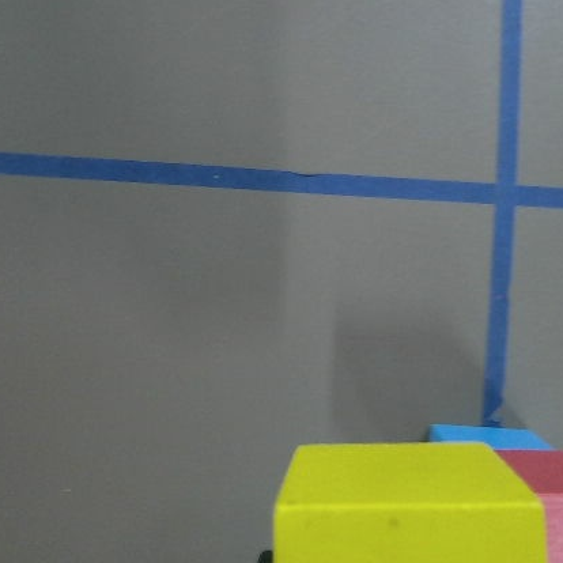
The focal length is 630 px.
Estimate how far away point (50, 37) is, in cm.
29.0
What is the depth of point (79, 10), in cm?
29.1
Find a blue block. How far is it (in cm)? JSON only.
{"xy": [445, 433], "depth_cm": 28.8}
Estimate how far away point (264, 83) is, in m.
0.297
